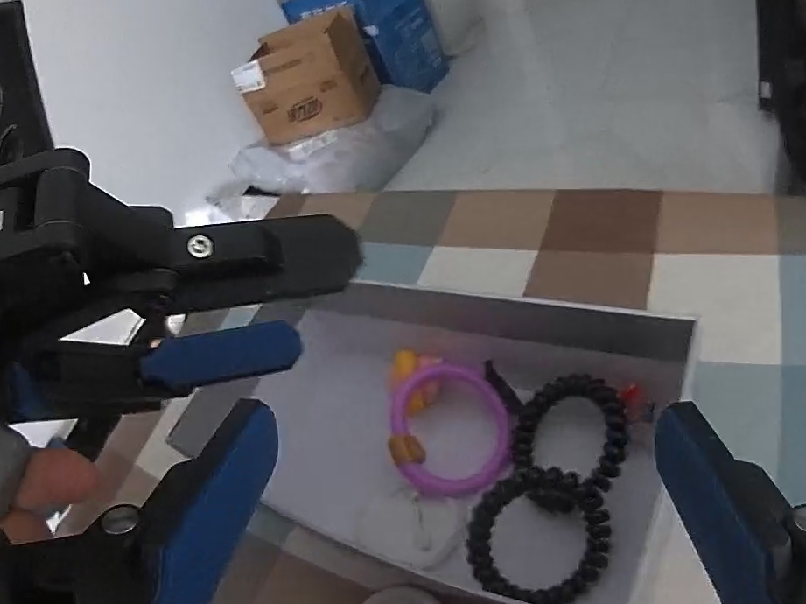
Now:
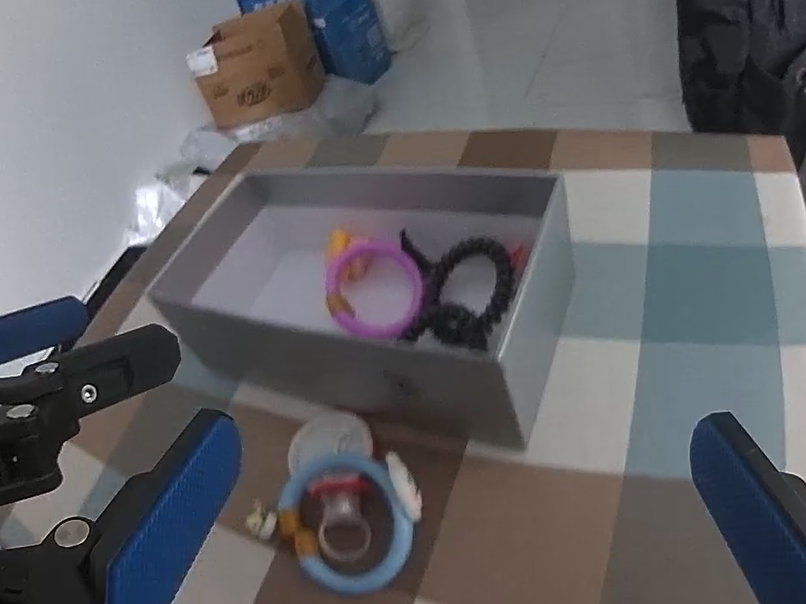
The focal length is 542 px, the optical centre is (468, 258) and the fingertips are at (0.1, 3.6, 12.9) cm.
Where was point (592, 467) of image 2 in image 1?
out of view
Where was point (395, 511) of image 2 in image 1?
out of view
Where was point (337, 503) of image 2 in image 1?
out of view
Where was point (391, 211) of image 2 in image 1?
[473, 335]
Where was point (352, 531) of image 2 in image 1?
out of view
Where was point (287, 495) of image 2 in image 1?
out of view
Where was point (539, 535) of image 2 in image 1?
out of view
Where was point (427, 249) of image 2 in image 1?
[517, 383]
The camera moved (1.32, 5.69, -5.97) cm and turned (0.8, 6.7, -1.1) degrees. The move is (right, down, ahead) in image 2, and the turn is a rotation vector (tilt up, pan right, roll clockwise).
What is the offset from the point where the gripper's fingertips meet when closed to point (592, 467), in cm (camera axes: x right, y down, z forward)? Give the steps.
In image 1: out of view, so can't triangulate
Depth by eye ≈ 19.1 cm
Right of the camera ≈ 4.7 cm
Down from the camera ≈ 7.9 cm
Offset = (right, down, depth) − fingertips = (4.7, 7.9, 19.1) − (0.1, 3.6, 12.9) = (4.6, 4.3, 6.2) cm
Would closing now pinch that exact spot? no
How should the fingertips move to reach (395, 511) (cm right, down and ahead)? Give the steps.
In image 1: out of view, so can't triangulate
Depth by eye ≈ 18.3 cm
Right of the camera ≈ -2.7 cm
Down from the camera ≈ 9.3 cm
Offset = (right, down, depth) − fingertips = (-2.7, 9.3, 18.3) − (0.1, 3.6, 12.9) = (-2.8, 5.7, 5.4) cm
Would closing now pinch that exact spot? no
